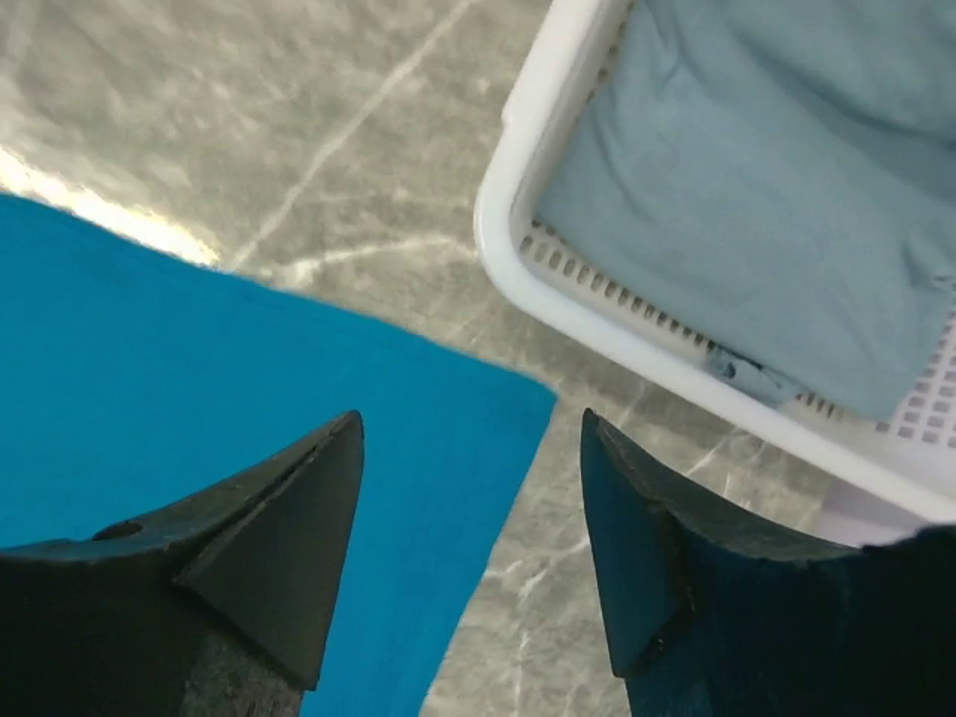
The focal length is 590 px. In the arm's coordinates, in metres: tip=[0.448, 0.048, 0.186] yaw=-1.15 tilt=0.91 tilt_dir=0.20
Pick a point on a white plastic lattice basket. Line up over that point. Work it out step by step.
White plastic lattice basket: at (569, 305)
Going straight down, the gripper lands at: (395, 391)
Offset right in the picture ≈ 0.057 m
Offset up in the picture ≈ 0.039 m
Picture right, in the arm's axes = (cos(yaw), sin(yaw)) = (cos(-1.15), sin(-1.15)) = (0.408, -0.913)
Picture up, in the arm's axes = (-sin(yaw), cos(yaw)) = (0.913, 0.408)
Move = offset right · picture right + offset up · picture up = 0.057 · (0.408, -0.913) + 0.039 · (0.913, 0.408) = (0.059, -0.036) m
Target = tip + move = (0.448, 0.048) + (0.059, -0.036) = (0.507, 0.012) m
Distance to move = √(0.059² + (-0.036)²) = 0.069 m
Lined up to begin with (within 0.02 m)? 0.069 ≥ 0.02, so no
